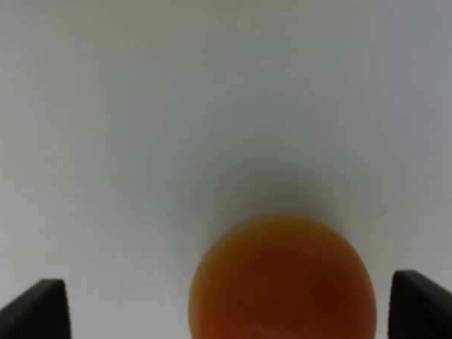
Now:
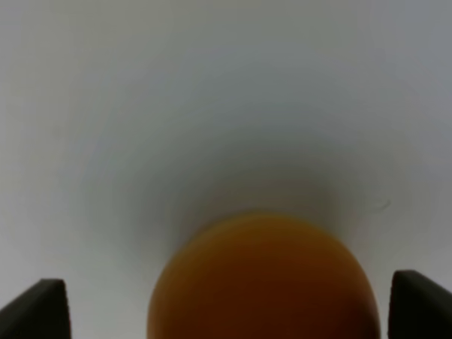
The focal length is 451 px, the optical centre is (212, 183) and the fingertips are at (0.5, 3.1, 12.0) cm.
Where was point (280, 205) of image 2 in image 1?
[291, 211]
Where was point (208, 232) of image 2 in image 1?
[235, 230]
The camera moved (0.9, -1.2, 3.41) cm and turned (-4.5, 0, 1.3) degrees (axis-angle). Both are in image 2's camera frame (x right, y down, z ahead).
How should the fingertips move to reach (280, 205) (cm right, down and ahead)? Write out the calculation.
Same point in image 1: (291, 211)
Lens distortion: small
Without the rotation = (291, 211) rotated by (4.5, 0, -1.3) degrees = (291, 174)
Shift in y = 174 − 205 = -31 px
Pixels from centre = 174 − 183 = -9 px
Depth = (focal length × move down − pixels from centre × move ahead) / shift = (451 × (-1.2) − (-9) × 3.41) / (-31) = (-541.2 − (-30.69)) / (-31) = -510.51 / (-31) = 16.5 cm
Right of the camera = (x − centre x) × depth / focal length = (280 − 212) × 16.5 / 451 = 2.5 cm
Down from the camera = (y − centre y) × depth / focal length = (205 − 183) × 16.5 / 451 = 0.8 cm
Offset = (right, down, depth) − fingertips = (2.5, 0.8, 16.5) − (0.5, 3.1, 12.0) = (2.0, -2.3, 4.5) cm
Between the fingers? no
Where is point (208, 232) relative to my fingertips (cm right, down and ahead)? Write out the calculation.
Same point in image 1: (235, 230)
Lens distortion: small
Without the rotation = (235, 230) rotated by (4.5, 0, -1.3) degrees = (236, 194)
Shift in y = 194 − 232 = -38 px
Pixels from centre = 194 − 183 = 11 px
Depth = (focal length × move down − pixels from centre × move ahead) / shift = (451 × (-1.2) − 11 × 3.41) / (-38) = (-541.2 − 37.51) / (-38) = -578.71 / (-38) = 15.2 cm
Right of the camera = (x − centre x) × depth / focal length = (208 − 212) × 15.2 / 451 = -0.1 cm
Down from the camera = (y − centre y) × depth / focal length = (232 − 183) × 15.2 / 451 = 1.7 cm
Offset = (right, down, depth) − fingertips = (-0.1, 1.7, 15.2) − (0.5, 3.1, 12.0) = (-0.6, -1.4, 3.2) cm
Between the fingers? no
